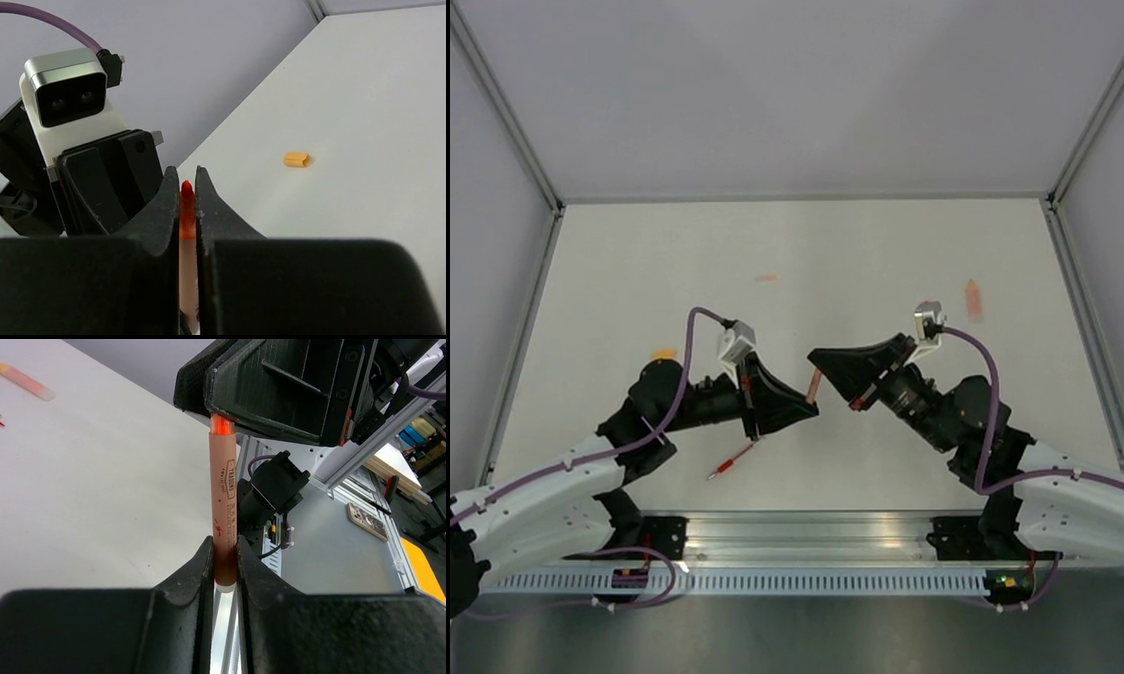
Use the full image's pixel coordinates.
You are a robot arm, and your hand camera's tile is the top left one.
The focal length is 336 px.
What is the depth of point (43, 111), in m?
0.196
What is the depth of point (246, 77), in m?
0.876
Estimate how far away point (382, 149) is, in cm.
46.9
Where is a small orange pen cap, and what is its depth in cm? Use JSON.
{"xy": [295, 159], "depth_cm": 54.3}
